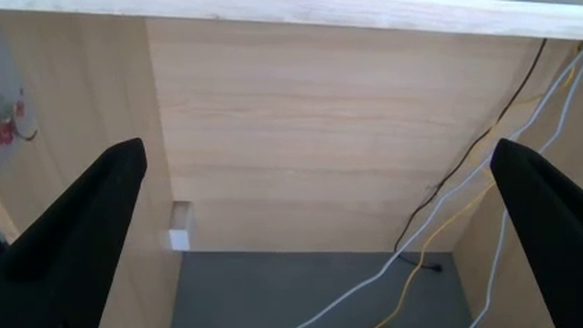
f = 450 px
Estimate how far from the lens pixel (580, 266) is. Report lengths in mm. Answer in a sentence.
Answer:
Pixel (580, 266) lies at roughly 92 millimeters from the camera.
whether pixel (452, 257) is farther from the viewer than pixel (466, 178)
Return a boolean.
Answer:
True
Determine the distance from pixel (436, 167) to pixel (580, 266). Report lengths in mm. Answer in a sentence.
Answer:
Going straight from pixel (436, 167) to pixel (580, 266) covers 1003 millimeters.
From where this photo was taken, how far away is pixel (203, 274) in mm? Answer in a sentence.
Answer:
From the lens, pixel (203, 274) is about 1209 millimeters away.
